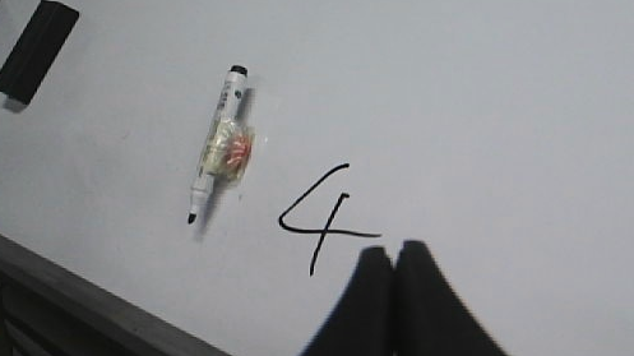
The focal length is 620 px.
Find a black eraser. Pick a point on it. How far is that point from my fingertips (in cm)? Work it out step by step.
Where the fingertips would meet: at (399, 291), depth ≈ 11.7 cm
Black eraser: at (33, 50), depth ≈ 70.7 cm
Ahead = object depth - fingertip depth = 70.7 - 11.7 = 59.0 cm
Right of the fingertips ≈ -40.7 cm
Down from the fingertips ≈ -11.2 cm
Straight-line distance = sqrt(ahead^2 + right^2 + down^2) = sqrt(59.0^2 + (-40.7)^2 + (-11.2)^2) = 72.5 cm
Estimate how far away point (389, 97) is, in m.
0.442
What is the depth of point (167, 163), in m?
0.542
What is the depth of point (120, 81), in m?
0.632
